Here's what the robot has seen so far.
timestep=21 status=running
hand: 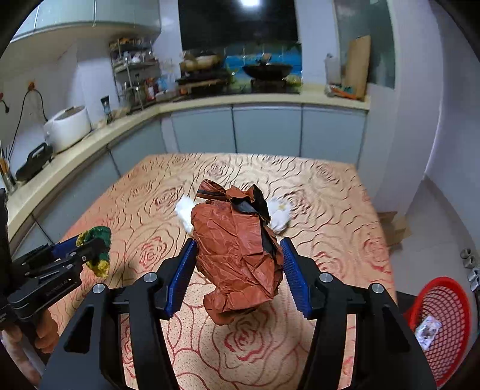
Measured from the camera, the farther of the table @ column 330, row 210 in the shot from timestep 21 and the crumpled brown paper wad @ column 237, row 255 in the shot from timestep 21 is the table.
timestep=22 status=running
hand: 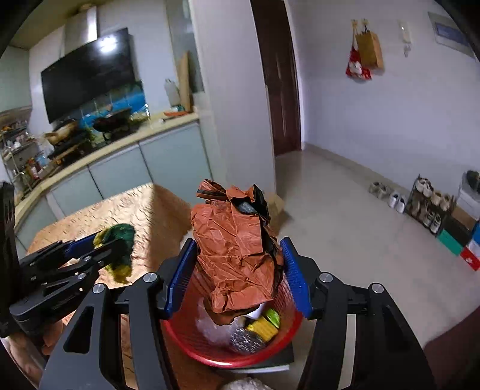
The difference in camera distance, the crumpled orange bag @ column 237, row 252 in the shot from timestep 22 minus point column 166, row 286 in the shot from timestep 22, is 2.6 cm.
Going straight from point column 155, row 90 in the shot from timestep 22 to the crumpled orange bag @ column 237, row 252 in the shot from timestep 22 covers 162.1 cm.
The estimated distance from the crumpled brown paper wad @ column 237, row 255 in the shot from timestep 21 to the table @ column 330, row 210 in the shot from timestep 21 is 25.8 cm.
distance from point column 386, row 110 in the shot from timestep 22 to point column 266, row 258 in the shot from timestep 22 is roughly 175.4 cm
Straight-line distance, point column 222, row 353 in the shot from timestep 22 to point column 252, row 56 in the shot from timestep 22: 107.2 cm.
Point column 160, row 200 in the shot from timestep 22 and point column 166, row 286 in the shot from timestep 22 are 53.4 cm apart.
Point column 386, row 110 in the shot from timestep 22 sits 106.2 cm from the camera.
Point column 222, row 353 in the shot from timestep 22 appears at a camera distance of 22.0 cm.
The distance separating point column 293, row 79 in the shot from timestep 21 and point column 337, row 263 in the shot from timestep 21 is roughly 139.0 cm.
